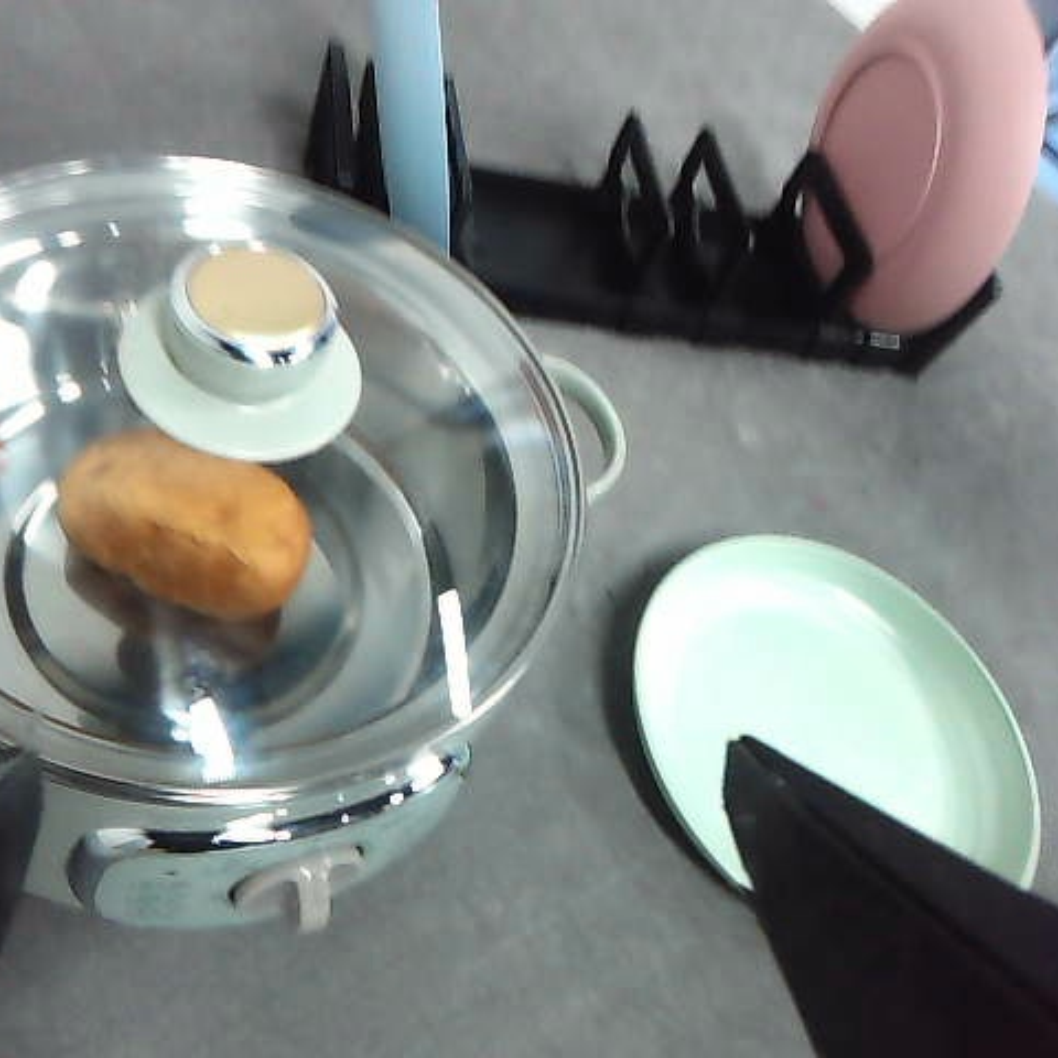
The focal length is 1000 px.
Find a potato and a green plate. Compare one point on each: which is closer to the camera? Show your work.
Potato: at (203, 530), depth ≈ 34.2 cm
Green plate: at (781, 640), depth ≈ 50.4 cm
Depths: 34.2 < 50.4
Closer: potato
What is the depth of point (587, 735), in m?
0.453
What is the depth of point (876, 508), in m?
0.582
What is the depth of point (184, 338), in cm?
27.0
